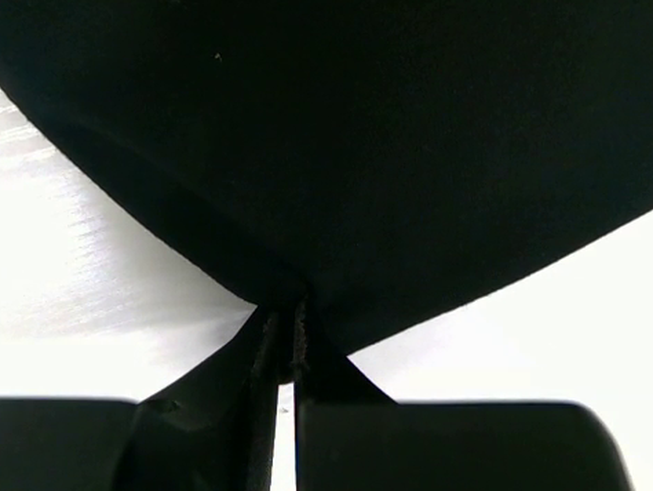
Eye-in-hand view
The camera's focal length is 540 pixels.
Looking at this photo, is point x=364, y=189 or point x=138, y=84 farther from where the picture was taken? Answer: Point x=364, y=189
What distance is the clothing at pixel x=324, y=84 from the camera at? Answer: Around 11.8cm
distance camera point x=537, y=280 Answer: Around 17.8cm
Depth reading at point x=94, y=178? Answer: Around 11.4cm
